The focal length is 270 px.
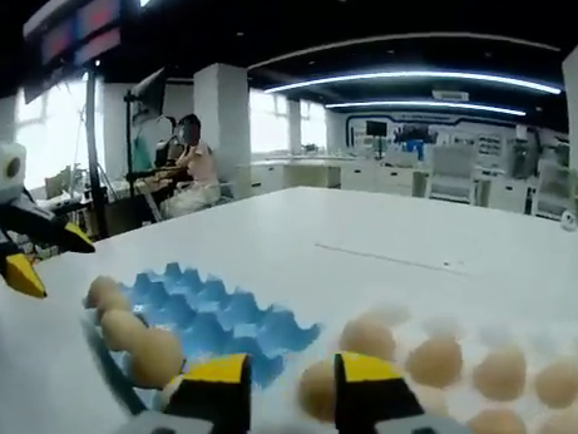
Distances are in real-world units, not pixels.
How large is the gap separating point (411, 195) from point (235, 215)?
2.11 metres

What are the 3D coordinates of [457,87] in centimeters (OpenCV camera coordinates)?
(387.4, -309.7, 468.0)

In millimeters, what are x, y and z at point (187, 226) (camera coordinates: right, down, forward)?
(-256, 22, 631)

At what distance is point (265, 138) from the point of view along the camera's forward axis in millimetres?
5794

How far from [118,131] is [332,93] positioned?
4.91 metres

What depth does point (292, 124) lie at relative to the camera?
19.765 ft

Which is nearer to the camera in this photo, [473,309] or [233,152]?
[473,309]

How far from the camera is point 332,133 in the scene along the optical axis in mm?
6394

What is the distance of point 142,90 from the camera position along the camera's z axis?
1.55m

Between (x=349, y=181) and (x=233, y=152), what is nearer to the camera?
(x=349, y=181)

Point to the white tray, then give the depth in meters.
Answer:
[446, 326], 0.181 meters

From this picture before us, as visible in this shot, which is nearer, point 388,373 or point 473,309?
point 388,373

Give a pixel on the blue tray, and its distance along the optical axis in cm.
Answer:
(208, 311), 21.1 cm

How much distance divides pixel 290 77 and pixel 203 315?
5843 mm

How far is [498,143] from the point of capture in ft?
17.03

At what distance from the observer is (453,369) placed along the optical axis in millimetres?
124

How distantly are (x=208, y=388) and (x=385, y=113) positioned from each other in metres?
7.31

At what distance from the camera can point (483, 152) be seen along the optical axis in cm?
554.0

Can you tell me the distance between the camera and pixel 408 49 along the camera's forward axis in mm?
3283
